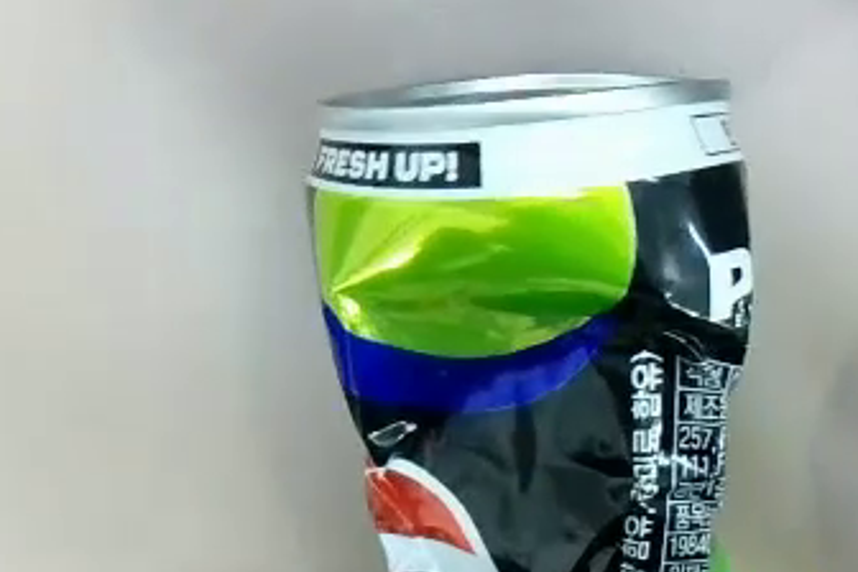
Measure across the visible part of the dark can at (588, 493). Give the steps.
True size ≈ 4.0 cm
Edges: (372, 509), (724, 484)
Apparent size = sqrt((724 - 372)^2 + (509 - 484)^2) = 353 px
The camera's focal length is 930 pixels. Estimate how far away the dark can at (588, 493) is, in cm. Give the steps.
Depth = focal length * true size / apparent size = 930 * 4.0 / 353 = 10.5 cm
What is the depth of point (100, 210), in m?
0.151
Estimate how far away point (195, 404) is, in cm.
16.1
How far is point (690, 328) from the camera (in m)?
0.091
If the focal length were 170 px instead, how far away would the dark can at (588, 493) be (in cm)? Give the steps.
Depth = focal length * true size / apparent size = 170 * 4.0 / 353 = 1.9 cm
